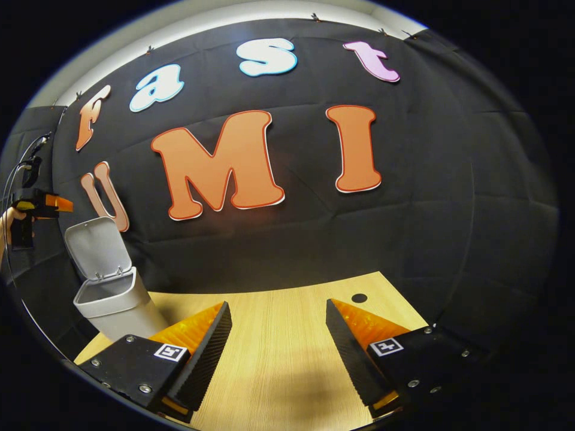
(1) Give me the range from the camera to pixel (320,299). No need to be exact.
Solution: About 58cm from the camera.
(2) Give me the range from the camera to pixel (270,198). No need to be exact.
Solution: About 53cm from the camera.
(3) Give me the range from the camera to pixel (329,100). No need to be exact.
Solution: About 47cm from the camera.
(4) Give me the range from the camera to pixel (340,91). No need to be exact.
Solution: About 46cm from the camera.
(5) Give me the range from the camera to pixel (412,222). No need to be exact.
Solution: About 61cm from the camera.
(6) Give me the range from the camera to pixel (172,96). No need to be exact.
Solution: About 40cm from the camera.
